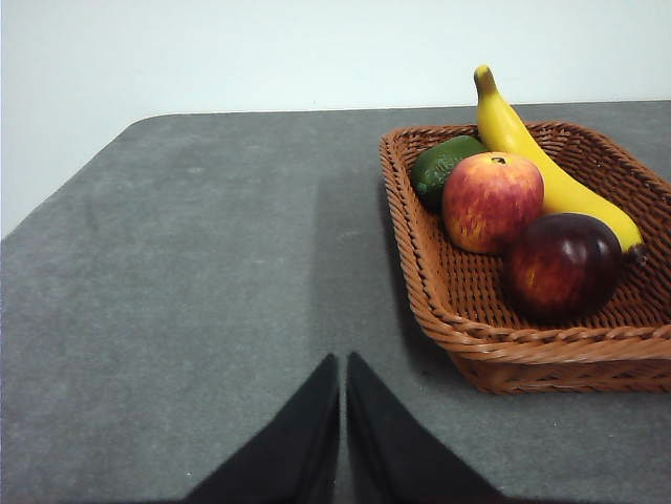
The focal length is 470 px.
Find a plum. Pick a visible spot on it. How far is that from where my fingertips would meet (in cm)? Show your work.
Where the fingertips would meet: pixel (347, 367), depth ≈ 12.3 cm
Plum: pixel (561, 265), depth ≈ 26.1 cm
Ahead = object depth - fingertip depth = 26.1 - 12.3 = 13.8 cm
Right of the fingertips ≈ 11.8 cm
Down from the fingertips ≈ -2.3 cm
Total distance = √(ahead² + right² + down²) = √(13.8² + 11.8² + (-2.3)²) = 18.3 cm
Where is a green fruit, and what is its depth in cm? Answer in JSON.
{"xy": [442, 164], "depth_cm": 38.2}
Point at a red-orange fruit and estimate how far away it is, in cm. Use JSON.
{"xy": [492, 200], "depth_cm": 31.9}
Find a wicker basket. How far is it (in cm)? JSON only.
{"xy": [492, 345], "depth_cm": 20.7}
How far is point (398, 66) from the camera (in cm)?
67.3
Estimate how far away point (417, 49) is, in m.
0.661
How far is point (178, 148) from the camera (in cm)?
58.6
